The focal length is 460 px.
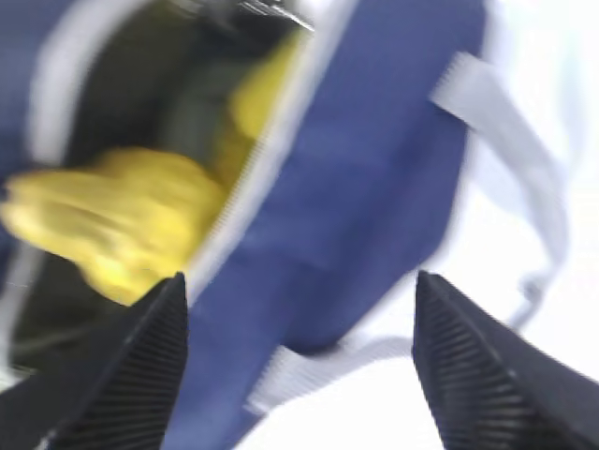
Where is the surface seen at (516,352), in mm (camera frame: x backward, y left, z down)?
(-82, -38, 26)

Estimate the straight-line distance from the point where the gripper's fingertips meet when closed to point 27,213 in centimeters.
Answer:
15.1

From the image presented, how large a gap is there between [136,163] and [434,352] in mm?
171

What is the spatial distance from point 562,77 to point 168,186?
9.84 inches

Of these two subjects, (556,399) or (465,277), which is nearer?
(556,399)

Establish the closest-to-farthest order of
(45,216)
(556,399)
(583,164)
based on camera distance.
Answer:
(556,399)
(45,216)
(583,164)

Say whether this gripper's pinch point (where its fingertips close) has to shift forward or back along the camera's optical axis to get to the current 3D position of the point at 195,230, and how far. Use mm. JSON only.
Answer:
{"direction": "forward", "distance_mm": 92}

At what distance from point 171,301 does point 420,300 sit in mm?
59

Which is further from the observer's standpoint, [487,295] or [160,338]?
[487,295]

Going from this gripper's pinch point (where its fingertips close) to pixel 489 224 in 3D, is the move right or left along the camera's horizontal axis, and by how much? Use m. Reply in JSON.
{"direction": "right", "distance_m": 0.123}

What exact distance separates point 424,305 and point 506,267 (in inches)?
8.32

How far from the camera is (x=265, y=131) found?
25.8cm

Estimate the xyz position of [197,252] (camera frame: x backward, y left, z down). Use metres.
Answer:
(-0.213, 0.049, 0.021)

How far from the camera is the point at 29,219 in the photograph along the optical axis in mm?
207

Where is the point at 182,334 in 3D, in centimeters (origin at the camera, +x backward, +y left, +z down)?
(-11.6, 3.0, 3.2)

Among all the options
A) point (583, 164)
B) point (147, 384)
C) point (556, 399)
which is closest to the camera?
point (556, 399)

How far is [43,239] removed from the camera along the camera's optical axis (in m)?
0.21

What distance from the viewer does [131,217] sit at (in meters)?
0.21

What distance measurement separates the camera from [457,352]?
0.303 ft

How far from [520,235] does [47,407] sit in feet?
0.94

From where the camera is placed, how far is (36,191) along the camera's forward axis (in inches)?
8.21

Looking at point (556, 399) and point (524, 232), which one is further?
point (524, 232)

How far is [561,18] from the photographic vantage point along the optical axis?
0.971 ft

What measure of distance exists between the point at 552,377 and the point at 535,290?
9.46 inches

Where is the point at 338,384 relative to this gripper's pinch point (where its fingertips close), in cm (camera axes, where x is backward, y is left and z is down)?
(-20.5, -2.7, 9.9)

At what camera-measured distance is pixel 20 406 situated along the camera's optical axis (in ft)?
0.21

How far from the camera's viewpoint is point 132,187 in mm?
213
